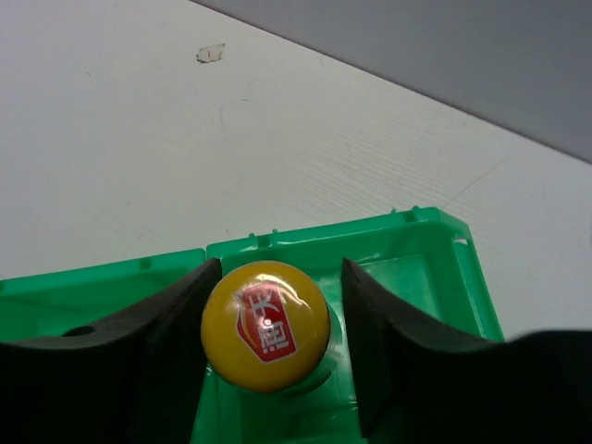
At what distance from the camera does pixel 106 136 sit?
1.095ft

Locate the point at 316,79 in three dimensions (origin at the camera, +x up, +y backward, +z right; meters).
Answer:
(0.142, -0.345, 0.020)

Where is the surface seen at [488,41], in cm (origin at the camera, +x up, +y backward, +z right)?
(13.7, -26.4, 14.2)

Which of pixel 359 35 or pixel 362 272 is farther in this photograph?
pixel 359 35

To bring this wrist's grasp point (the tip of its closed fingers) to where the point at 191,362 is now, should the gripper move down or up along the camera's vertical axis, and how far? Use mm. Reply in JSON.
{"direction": "down", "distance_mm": 24}

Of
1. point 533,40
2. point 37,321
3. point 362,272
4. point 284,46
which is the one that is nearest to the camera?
point 362,272

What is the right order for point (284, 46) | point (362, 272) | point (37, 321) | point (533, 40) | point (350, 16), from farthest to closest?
point (284, 46), point (350, 16), point (37, 321), point (533, 40), point (362, 272)

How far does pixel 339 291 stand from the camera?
0.907 feet

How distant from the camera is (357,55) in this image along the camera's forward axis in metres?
0.337

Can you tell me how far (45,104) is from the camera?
0.349 metres

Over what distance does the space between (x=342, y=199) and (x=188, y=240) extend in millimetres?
132

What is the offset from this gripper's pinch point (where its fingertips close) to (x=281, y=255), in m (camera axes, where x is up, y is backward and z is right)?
(-0.001, -0.073, -0.003)

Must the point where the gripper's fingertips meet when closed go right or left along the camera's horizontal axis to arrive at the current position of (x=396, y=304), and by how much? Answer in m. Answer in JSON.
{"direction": "right", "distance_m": 0.033}

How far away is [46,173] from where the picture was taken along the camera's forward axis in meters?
0.324

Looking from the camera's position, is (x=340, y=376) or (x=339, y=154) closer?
(x=340, y=376)

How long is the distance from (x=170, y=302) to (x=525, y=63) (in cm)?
29.9

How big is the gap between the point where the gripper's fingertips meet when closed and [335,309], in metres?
0.136

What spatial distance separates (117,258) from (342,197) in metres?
0.193

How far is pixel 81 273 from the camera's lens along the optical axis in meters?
0.211

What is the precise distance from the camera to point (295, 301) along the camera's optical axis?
0.295ft

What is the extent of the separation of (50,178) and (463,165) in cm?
36.5

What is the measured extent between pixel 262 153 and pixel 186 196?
7.6cm

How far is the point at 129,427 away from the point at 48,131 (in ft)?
1.173

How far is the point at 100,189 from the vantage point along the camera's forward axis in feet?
1.038

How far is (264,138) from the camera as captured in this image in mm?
326

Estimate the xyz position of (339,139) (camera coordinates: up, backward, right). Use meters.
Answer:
(0.079, -0.323, 0.038)
